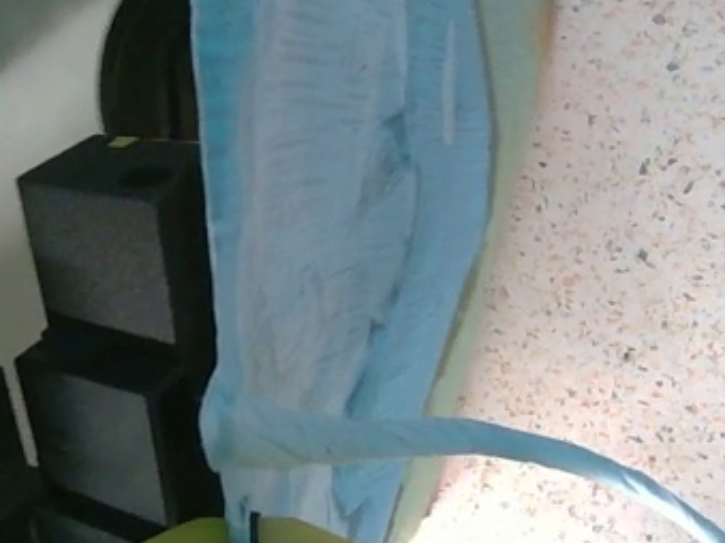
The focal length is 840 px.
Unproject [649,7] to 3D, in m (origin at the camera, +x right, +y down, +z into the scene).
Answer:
(0.101, -0.094, 0.313)

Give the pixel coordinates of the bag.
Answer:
(341, 118)

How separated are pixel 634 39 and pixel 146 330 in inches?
10.55

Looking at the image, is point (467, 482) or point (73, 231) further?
point (467, 482)

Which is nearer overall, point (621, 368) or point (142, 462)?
point (142, 462)

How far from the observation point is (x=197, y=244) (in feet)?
0.300

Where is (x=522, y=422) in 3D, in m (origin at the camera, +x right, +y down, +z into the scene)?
(0.061, 0.058, 0.338)

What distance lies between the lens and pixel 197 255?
9.2cm

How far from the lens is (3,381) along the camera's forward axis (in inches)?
3.71

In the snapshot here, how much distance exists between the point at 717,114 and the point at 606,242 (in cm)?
5.7

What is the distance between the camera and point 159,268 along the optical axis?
0.088 m

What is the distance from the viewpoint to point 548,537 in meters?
0.341

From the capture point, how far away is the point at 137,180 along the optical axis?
9.0 centimetres

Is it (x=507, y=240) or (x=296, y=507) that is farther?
(x=507, y=240)

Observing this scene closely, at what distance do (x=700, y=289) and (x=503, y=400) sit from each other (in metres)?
0.081

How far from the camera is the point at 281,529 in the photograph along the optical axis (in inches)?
3.40

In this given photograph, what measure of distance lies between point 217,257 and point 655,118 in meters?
0.263

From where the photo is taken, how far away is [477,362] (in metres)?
0.340
